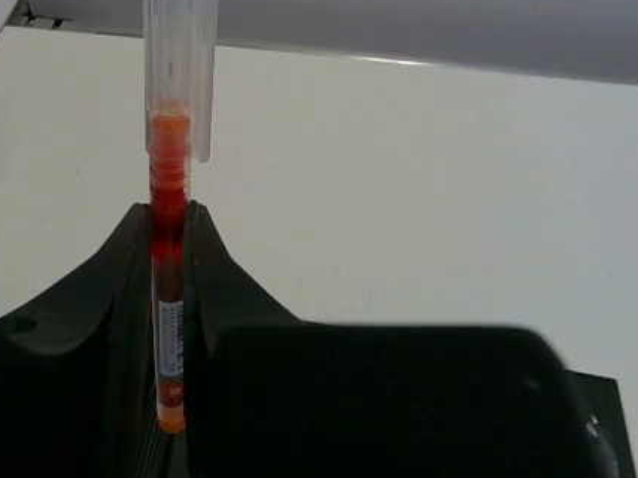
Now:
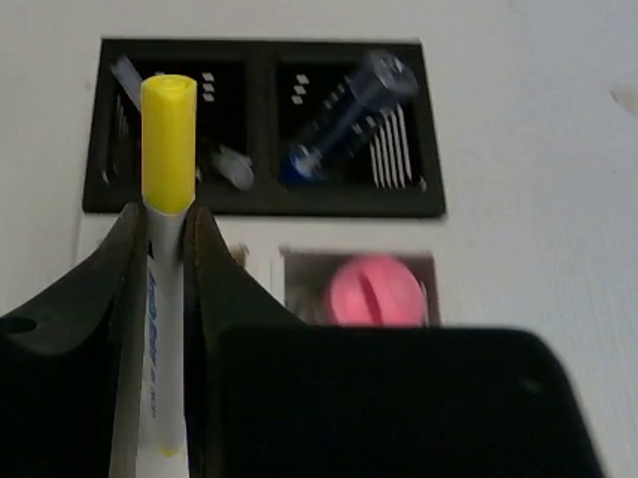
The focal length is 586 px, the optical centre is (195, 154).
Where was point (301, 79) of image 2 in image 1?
hidden
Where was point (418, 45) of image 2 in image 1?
[604, 380]
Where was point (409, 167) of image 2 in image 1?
out of view
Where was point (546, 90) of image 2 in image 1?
out of view
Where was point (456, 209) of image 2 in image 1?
out of view
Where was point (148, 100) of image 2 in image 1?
moved
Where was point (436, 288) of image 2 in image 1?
out of view
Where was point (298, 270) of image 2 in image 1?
out of view
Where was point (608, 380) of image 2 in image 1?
out of view
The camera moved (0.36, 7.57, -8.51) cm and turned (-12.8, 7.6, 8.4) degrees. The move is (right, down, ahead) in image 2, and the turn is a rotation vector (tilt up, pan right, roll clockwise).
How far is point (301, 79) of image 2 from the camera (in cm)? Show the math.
Match in image 1: hidden, so can't triangulate
Depth ~ 35.0 cm
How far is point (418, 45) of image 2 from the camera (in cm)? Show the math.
Match in image 1: (604, 380)
Lens distortion: small
With the camera's turn undone = (604, 380) rotated by (12.8, -7.6, -8.4) degrees = (498, 180)
Parallax in y = 180 - 45 = 135 px
Pixels from centre = 180 - 154 = 26 px
Depth = (focal length * move down - pixels from centre * move ahead) / parallax = (586 * 7.57 - 26 * (-8.51)) / 135 = (4436.02 - (-221.26)) / 135 = 4657.28 / 135 = 34.5 cm
